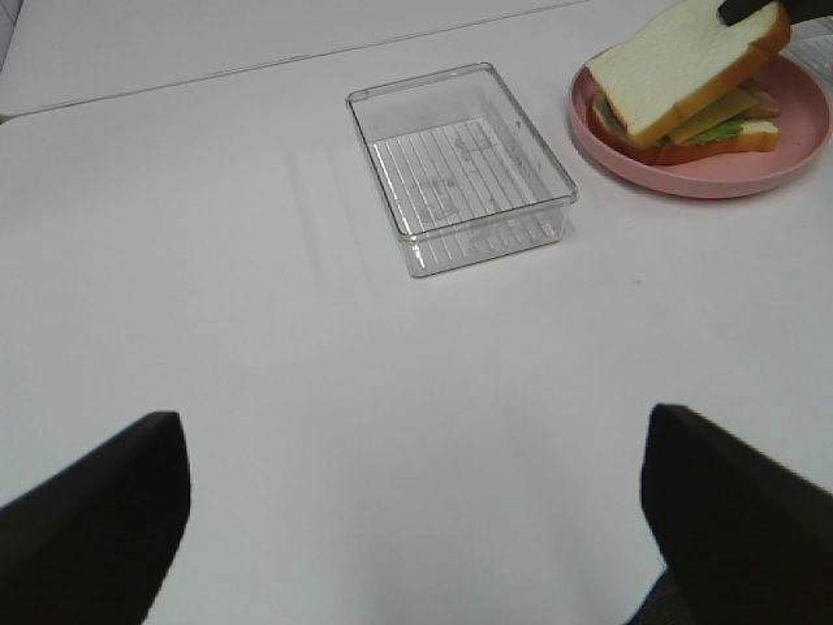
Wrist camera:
the sandwich at (674, 100) forward offset from the jaw tips along the approach axis:
0.401 meters
Up or down in image to aim the gripper at the sandwich at (674, 100):
up
lateral move to align with the sandwich at (674, 100):
right 0.202 meters
